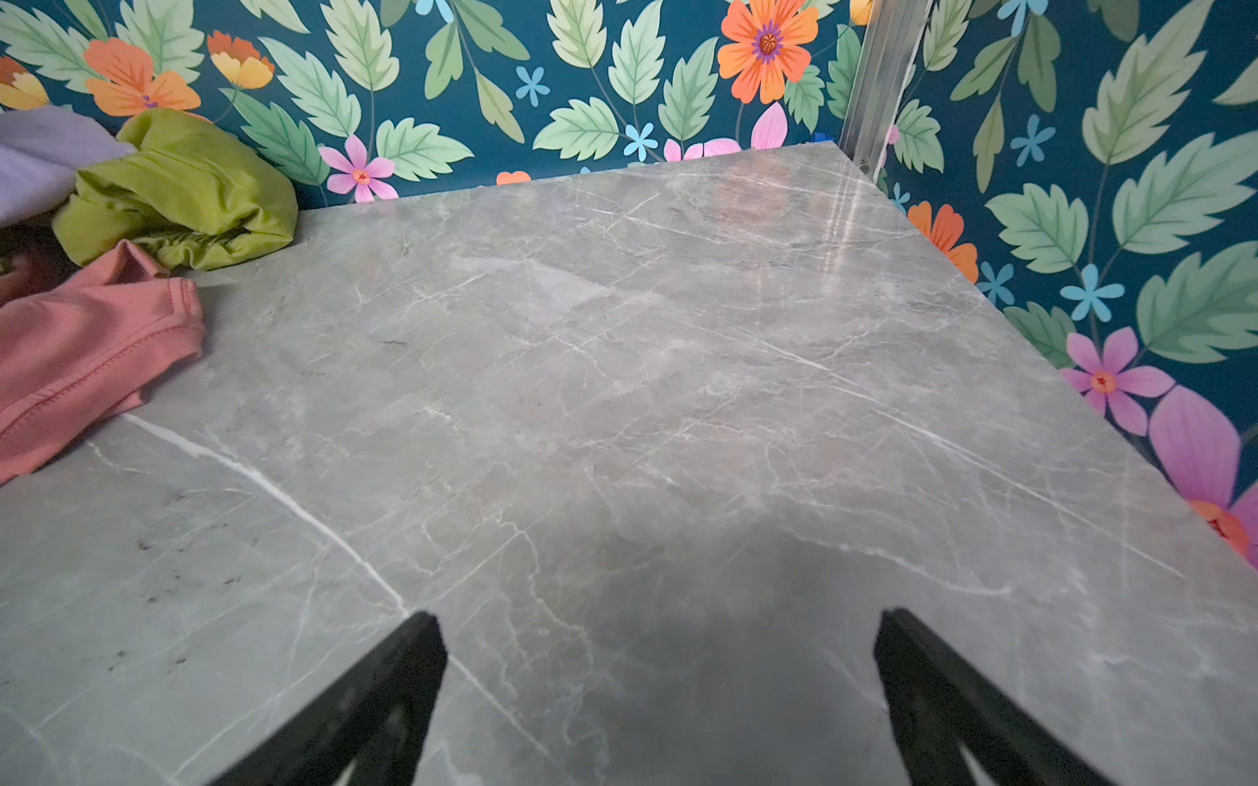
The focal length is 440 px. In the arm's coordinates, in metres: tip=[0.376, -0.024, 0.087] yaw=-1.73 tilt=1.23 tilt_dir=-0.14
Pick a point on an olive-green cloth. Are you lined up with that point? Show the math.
Olive-green cloth: pixel (190, 198)
Where the gripper would land, going straight down: (665, 705)
Gap right in the image ≈ -0.311 m
Gap up in the image ≈ 0.261 m
Image right, in the arm's axes = (cos(yaw), sin(yaw)) = (cos(-1.73), sin(-1.73)) = (-0.159, -0.987)
Image up, in the arm's axes = (-sin(yaw), cos(yaw)) = (0.987, -0.159)
Move = gap right × image right + gap up × image up = -0.311 × (-0.159, -0.987) + 0.261 × (0.987, -0.159) = (0.307, 0.265) m
Goal = tip + move = (0.376, -0.024) + (0.307, 0.265) = (0.683, 0.241) m
Length of the move = √(0.307² + 0.265²) = 0.406 m
Lined up (within 0.02 m)? 0.406 ≥ 0.02, so no
